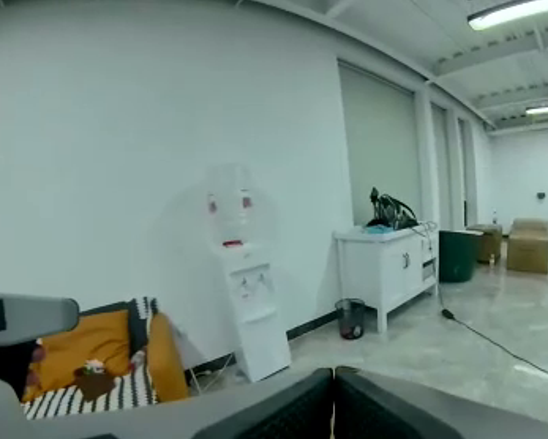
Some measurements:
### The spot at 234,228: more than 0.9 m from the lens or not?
yes

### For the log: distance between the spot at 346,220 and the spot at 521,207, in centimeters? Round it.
~505 cm

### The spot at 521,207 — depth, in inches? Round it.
Its depth is about 142 in.

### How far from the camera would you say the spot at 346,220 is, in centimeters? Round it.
I'd estimate 212 cm.

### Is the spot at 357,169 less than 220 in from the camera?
yes

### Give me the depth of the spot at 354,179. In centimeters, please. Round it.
The spot at 354,179 sits about 238 cm away.

